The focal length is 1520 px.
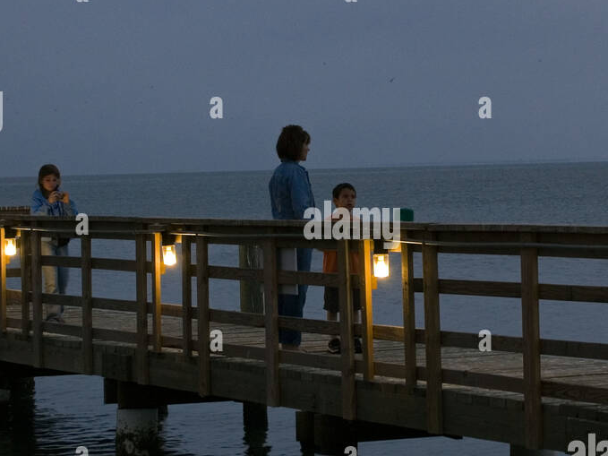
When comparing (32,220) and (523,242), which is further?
(32,220)

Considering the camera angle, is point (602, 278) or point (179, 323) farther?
point (602, 278)

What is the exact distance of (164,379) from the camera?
41.3 feet

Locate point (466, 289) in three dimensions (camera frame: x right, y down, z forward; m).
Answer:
(1.04, 0.39, 9.67)

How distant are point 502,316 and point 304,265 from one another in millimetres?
18015

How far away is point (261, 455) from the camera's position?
14679 mm

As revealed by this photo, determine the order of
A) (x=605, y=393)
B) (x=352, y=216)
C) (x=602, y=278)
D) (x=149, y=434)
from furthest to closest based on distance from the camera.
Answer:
(x=602, y=278)
(x=149, y=434)
(x=352, y=216)
(x=605, y=393)

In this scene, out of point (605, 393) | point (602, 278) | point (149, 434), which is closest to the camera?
point (605, 393)

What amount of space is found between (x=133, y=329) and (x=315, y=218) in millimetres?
3978

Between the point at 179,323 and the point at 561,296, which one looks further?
the point at 179,323

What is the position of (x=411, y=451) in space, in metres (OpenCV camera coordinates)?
(1.03, 2.15, 14.53)

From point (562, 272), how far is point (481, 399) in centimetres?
3483

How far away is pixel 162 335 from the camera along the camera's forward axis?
12.9 metres

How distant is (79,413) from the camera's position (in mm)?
17620

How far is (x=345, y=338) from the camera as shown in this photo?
411 inches

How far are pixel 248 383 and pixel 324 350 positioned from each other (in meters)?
0.64

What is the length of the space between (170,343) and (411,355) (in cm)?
334

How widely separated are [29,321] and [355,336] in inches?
192

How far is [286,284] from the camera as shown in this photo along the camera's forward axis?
36.4 feet

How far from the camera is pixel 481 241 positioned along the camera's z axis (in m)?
9.42

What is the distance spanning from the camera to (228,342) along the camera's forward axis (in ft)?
40.4

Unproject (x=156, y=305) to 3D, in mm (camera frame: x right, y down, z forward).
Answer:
(-1224, 639, 12603)

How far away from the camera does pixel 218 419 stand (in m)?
16.8
